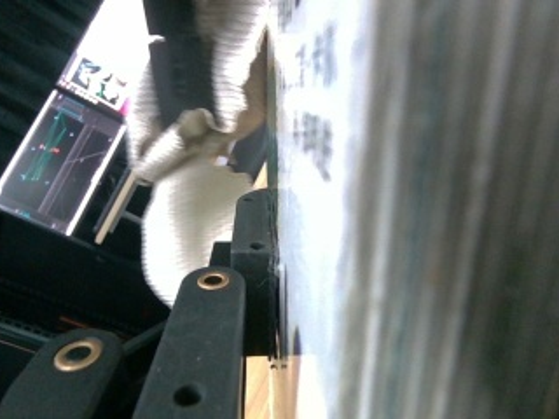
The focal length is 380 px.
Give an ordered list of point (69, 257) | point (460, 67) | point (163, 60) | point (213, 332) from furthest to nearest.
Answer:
point (69, 257)
point (163, 60)
point (213, 332)
point (460, 67)

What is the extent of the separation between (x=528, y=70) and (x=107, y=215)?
5.116 ft

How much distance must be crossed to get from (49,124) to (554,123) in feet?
6.966

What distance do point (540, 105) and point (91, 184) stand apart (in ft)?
6.491

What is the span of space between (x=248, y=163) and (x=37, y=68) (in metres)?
1.449

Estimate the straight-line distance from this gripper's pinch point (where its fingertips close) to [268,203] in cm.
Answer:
2.0

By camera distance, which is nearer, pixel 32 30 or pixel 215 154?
pixel 215 154

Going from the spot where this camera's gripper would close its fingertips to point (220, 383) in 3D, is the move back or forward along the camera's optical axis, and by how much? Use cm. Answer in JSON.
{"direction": "back", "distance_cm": 5.5}

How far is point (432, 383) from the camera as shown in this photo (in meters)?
0.052

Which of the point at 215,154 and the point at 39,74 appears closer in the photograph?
the point at 215,154

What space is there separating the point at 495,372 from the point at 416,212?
0.025 meters

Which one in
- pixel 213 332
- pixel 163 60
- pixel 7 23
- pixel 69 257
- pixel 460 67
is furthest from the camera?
pixel 7 23

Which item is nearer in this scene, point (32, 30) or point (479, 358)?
point (479, 358)

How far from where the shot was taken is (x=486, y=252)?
47 mm

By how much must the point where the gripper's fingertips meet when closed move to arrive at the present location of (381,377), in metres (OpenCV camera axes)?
(0.010, 0.015, -0.062)

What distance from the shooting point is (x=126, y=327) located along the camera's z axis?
178.0cm

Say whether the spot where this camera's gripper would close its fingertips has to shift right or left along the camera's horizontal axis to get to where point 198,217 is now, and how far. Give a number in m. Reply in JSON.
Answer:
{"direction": "left", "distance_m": 0.043}

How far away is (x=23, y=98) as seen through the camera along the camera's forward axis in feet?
6.205

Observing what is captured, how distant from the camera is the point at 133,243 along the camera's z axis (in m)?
1.797

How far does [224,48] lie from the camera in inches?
6.45

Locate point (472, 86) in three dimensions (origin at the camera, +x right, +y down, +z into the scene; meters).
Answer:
(0.021, -0.013, 0.042)

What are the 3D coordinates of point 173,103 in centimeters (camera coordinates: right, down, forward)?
(-4.6, -4.6, 16.3)

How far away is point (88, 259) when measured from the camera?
5.226 ft

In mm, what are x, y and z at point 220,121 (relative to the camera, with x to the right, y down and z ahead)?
(-26, -39, 168)

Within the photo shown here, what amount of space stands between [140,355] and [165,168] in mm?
112

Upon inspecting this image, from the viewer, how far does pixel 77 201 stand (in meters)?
1.768

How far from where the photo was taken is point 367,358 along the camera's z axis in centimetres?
5.1
